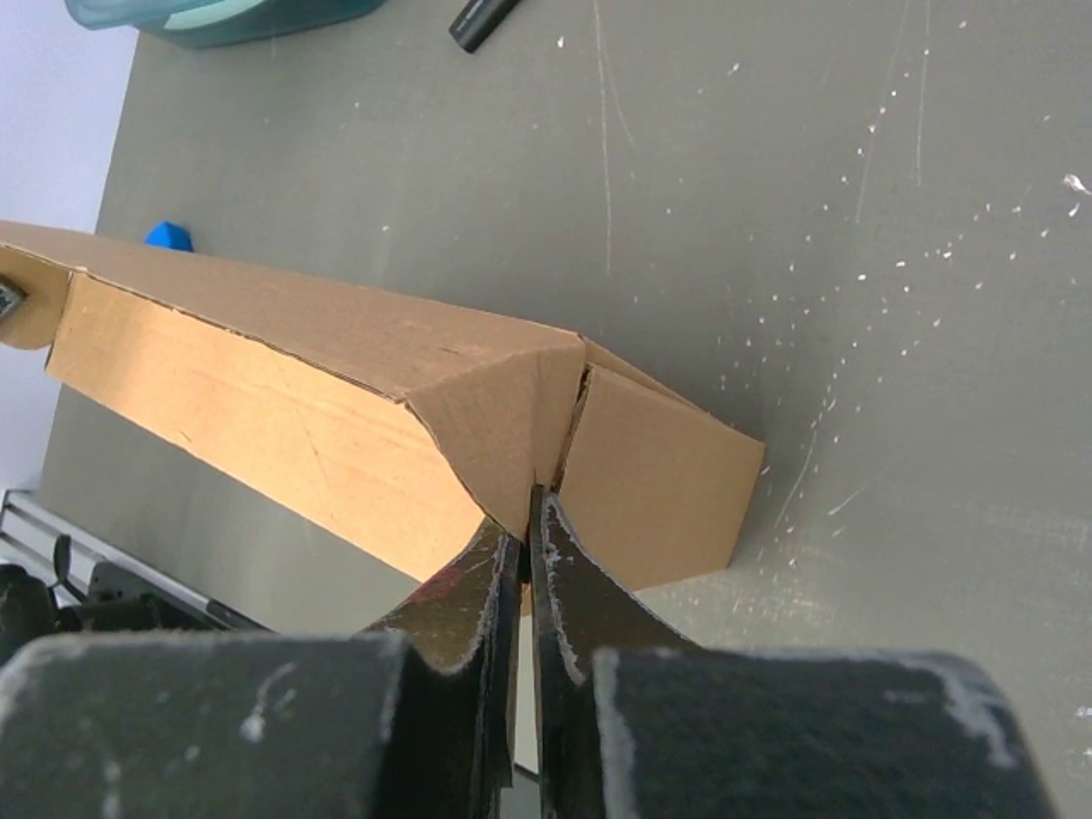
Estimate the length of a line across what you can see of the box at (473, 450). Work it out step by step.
Actual size ≈ 30.7 cm
Endpoints: (48, 360), (744, 508)
Size in pixels = √((744 − 48)² + (508 − 360)²) = 712 px
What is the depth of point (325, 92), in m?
0.50
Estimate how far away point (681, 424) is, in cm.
20.8
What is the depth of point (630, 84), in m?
0.36
